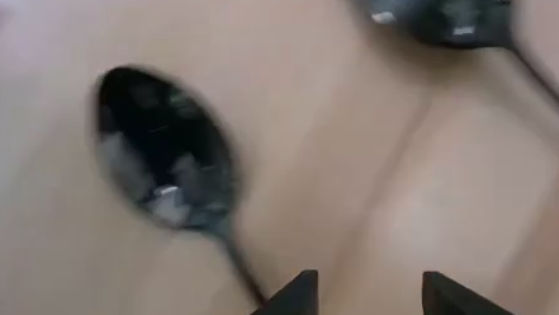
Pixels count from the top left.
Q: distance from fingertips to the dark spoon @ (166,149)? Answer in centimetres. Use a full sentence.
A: The dark spoon @ (166,149) sits 7.7 centimetres from the gripper's fingertips.
